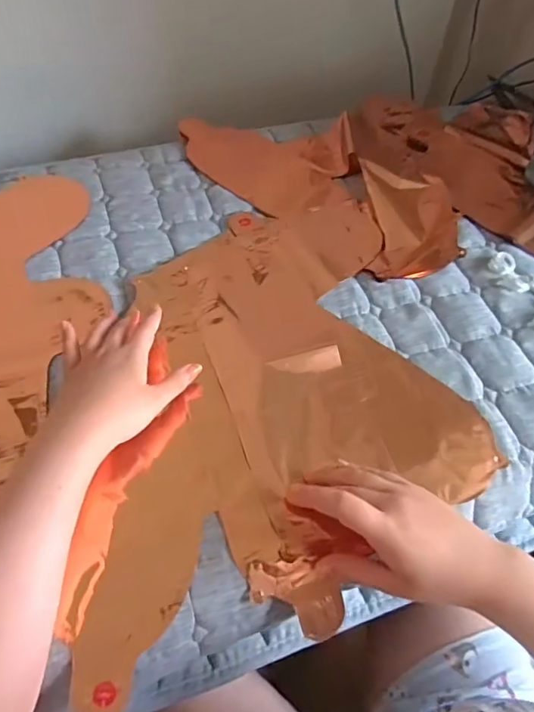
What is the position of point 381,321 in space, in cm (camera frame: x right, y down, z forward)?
(12.7, -3.9, 53.6)

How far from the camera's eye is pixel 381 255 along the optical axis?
571mm

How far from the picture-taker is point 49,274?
1.818ft

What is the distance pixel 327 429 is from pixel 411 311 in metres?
0.178

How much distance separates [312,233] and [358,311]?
0.419 feet

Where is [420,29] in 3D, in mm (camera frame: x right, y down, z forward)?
(296, -632, 904)

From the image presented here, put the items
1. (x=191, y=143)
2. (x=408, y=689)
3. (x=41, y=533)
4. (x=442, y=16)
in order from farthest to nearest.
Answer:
(x=442, y=16), (x=191, y=143), (x=408, y=689), (x=41, y=533)

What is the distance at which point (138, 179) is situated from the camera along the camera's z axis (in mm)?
637

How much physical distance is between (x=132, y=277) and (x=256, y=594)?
35.2cm

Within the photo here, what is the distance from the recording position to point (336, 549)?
0.406 metres

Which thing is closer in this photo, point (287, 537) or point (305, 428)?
point (287, 537)

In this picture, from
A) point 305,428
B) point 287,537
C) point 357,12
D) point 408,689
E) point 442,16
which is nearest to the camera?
point 287,537

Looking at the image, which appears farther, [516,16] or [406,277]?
[516,16]

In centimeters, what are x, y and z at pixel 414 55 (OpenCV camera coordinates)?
(29.3, -59.9, 93.5)

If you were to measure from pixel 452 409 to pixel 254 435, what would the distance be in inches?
7.75

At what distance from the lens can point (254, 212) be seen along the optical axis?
61.9 cm

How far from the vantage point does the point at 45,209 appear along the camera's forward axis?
724 mm

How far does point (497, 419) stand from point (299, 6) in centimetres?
71.6

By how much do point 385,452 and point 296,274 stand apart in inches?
8.97

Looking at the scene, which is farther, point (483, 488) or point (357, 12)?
point (357, 12)

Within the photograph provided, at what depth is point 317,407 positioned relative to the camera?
0.475 metres

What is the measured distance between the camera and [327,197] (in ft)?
2.082

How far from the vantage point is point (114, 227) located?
589mm
